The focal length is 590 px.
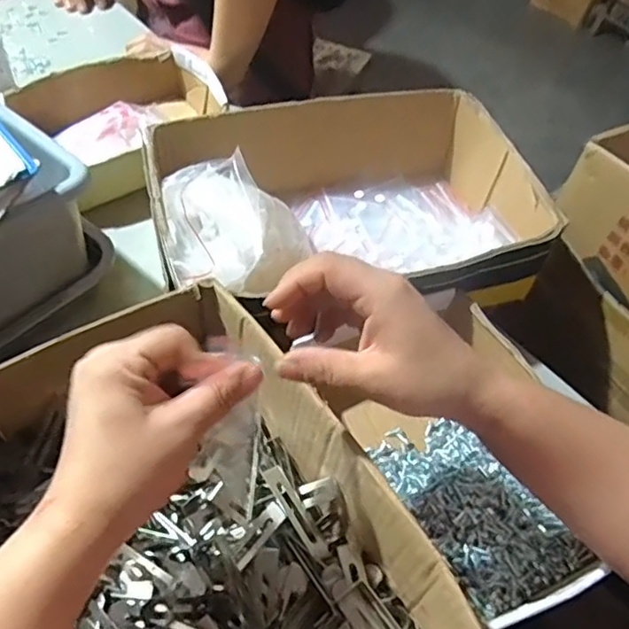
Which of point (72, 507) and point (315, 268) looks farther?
point (315, 268)

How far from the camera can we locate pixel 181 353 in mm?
299

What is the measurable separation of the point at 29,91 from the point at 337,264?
1.753ft

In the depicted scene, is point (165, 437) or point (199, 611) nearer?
point (165, 437)

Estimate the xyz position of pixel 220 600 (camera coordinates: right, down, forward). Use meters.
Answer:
(-0.062, 0.187, 0.387)

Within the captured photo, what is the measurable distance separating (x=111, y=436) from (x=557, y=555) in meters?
0.35

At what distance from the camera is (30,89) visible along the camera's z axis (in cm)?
67.0

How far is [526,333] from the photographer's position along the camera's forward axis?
66.0 centimetres

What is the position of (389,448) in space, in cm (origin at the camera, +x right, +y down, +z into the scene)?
(6.2, 11.2, 49.2)

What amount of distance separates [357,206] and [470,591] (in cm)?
39.5

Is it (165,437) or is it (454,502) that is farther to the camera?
(454,502)

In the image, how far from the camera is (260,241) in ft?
1.57

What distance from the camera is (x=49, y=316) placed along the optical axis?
54.6cm

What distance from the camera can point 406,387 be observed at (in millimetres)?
317

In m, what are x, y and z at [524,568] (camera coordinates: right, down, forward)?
(0.154, 0.185, 0.432)

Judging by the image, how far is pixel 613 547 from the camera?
353 mm

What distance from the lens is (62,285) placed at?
1.758 ft

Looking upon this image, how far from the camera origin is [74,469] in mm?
267

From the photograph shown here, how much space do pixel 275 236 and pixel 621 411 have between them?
0.40m

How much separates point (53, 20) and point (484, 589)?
906 millimetres

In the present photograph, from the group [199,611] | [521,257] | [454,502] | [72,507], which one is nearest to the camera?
[72,507]

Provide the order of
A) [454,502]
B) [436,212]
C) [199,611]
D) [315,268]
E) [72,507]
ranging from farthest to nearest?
1. [436,212]
2. [454,502]
3. [199,611]
4. [315,268]
5. [72,507]

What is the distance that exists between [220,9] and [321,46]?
83.9cm
